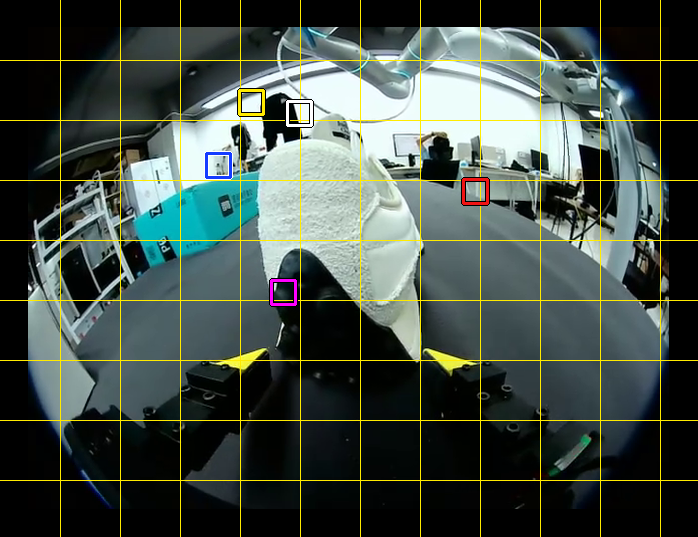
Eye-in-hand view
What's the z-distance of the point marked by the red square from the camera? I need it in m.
2.6
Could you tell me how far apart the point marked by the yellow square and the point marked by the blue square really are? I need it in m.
1.2
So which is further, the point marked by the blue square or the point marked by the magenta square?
point marked by the blue square
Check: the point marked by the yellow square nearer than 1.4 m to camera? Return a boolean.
False
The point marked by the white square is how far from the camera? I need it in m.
2.5
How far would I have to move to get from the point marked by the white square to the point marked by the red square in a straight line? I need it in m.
2.9
